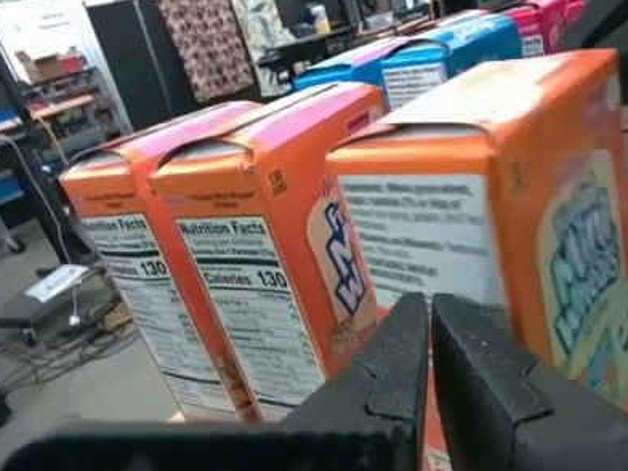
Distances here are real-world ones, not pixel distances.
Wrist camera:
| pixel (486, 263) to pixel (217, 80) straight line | 570.8 centimetres |
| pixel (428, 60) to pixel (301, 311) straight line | 13.3 centimetres |
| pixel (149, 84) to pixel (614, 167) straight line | 541.3 centimetres |
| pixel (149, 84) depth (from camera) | 509.7 centimetres |
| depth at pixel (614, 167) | 12.7 centimetres |
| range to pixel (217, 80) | 548.1 centimetres |
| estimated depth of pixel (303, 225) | 14.8 centimetres |
